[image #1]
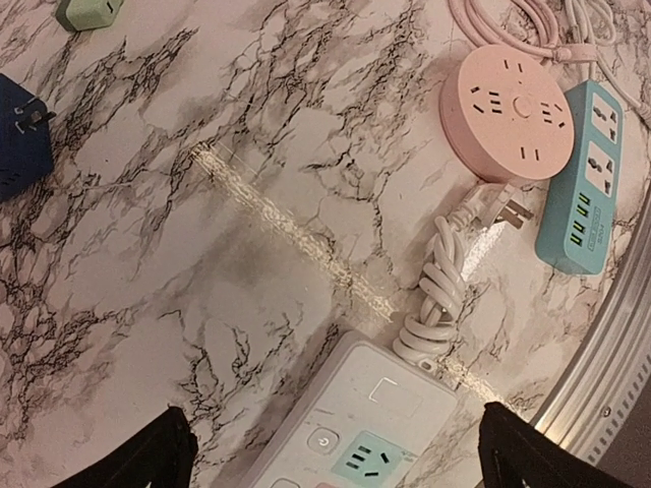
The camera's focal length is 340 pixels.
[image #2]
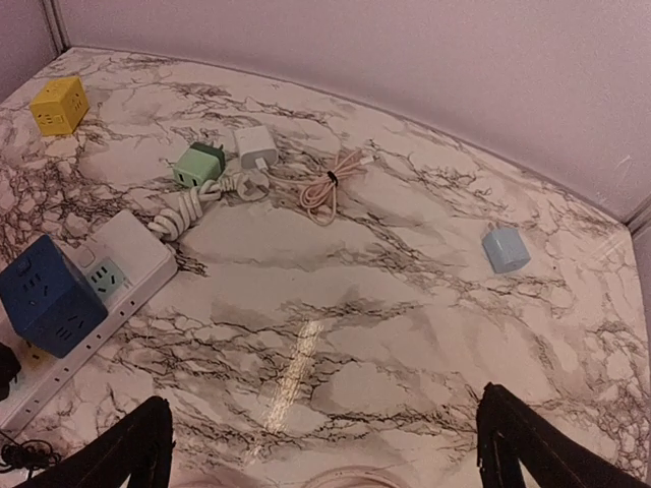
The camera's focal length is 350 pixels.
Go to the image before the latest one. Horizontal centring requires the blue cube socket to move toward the left.
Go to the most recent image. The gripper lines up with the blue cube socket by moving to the right.
